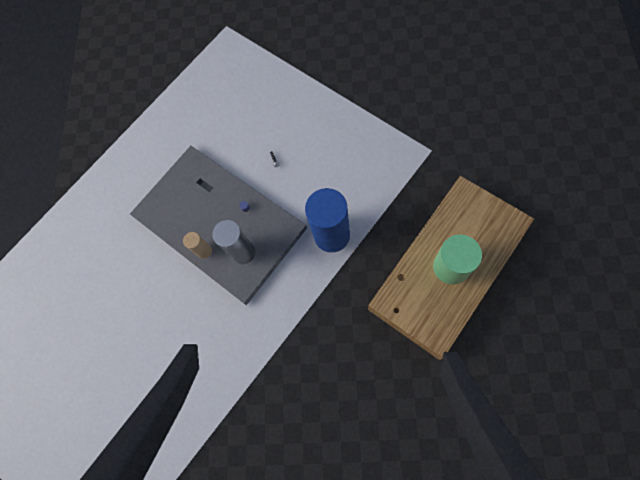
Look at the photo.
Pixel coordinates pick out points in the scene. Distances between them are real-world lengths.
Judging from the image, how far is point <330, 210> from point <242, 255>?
10.5 cm
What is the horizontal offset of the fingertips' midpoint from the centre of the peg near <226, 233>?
16.4 cm
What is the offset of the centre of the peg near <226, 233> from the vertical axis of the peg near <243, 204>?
5.1 cm
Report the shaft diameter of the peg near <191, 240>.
1.7 cm
